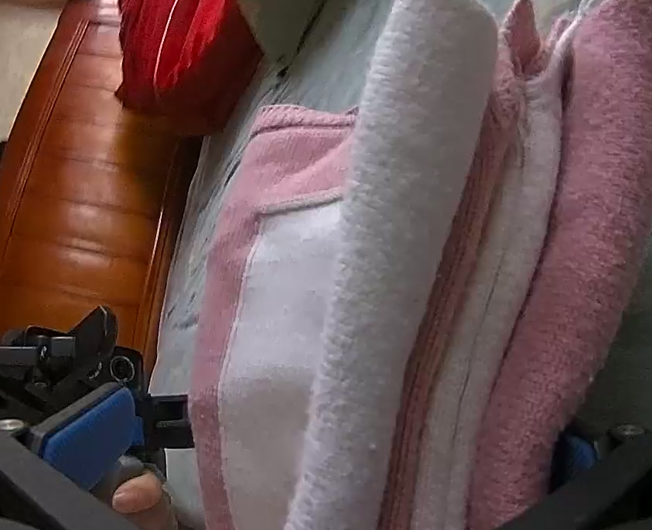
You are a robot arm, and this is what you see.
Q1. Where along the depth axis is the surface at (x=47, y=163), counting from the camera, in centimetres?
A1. about 146.4 centimetres

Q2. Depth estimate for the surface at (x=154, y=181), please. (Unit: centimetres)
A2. about 153.9 centimetres

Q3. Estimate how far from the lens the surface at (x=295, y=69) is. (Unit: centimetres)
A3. about 77.3 centimetres

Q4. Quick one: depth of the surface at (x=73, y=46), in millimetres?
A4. about 1603 millimetres

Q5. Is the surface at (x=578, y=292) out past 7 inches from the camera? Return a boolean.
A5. false

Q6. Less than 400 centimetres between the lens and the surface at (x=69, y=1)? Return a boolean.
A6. true

